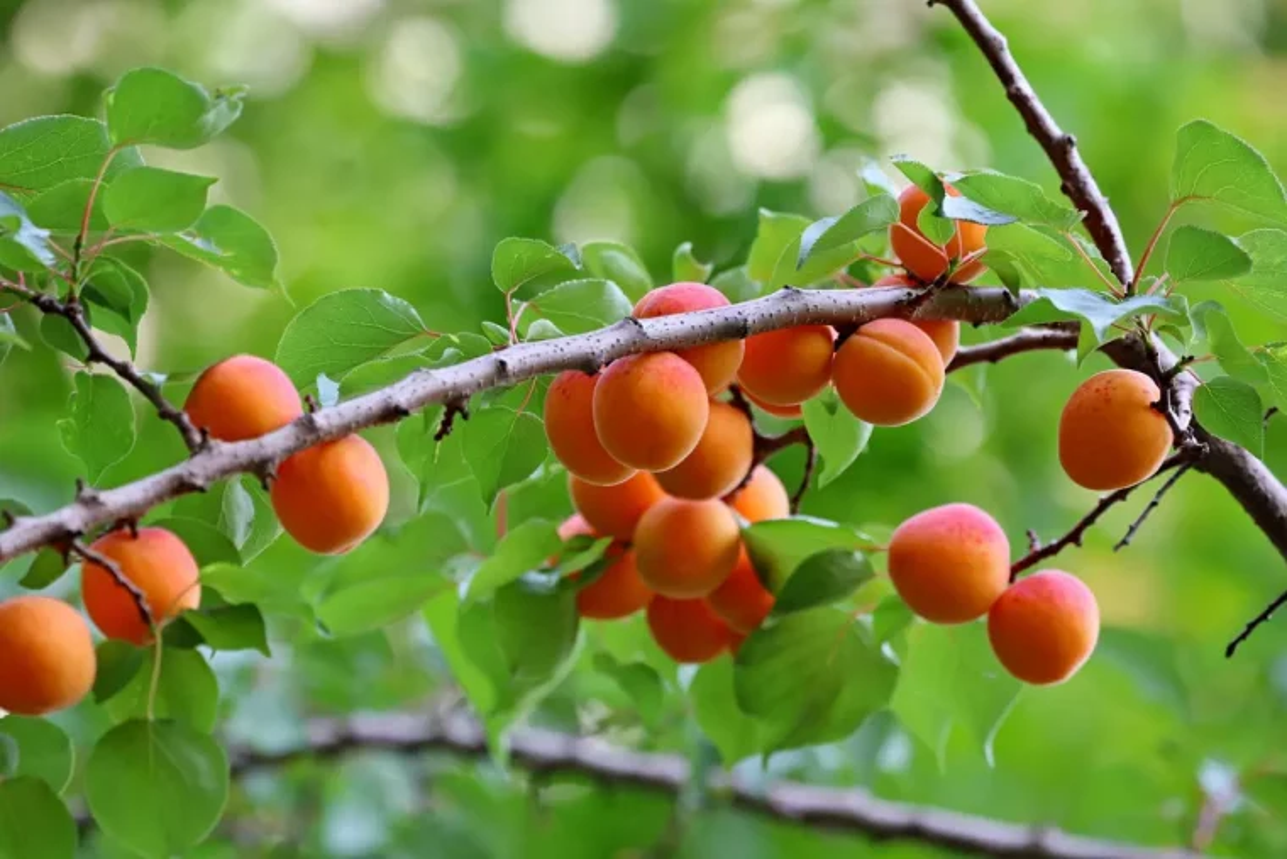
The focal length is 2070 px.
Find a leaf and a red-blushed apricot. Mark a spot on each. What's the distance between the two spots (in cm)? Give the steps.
Leaf: pixel (344, 334), depth ≈ 75.5 cm
Red-blushed apricot: pixel (1113, 431), depth ≈ 70.7 cm
Gap across the image ≈ 27.2 cm
Depth gap = 75.5 − 70.7 = 4.8 cm
Straight-line distance = √(gap across the image² + depth gap²) = √(27.2² + 4.8²) = 27.6 cm
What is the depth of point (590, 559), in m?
0.833
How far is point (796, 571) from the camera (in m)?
0.796
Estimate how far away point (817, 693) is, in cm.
83.7
